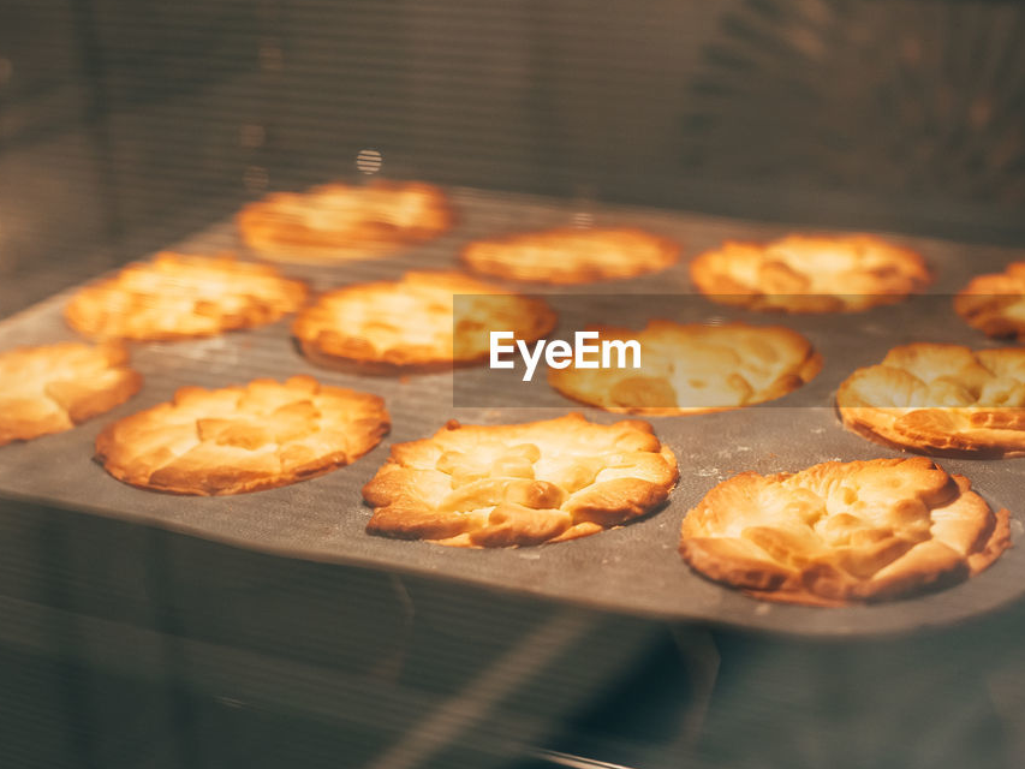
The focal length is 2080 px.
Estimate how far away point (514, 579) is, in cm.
47.5
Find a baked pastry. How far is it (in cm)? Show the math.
Location: (842, 530)
Edge pixels: (679, 540), (1008, 524)
Apparent size = √((1008 - 679)² + (540 - 524)²) = 329 px
Physical size ≈ 7.5 cm
Distance from the camera = focal length × physical size / apparent size = 2080 × 7.5 / 329 = 47.4 cm
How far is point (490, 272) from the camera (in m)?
0.611
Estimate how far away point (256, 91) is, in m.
0.532
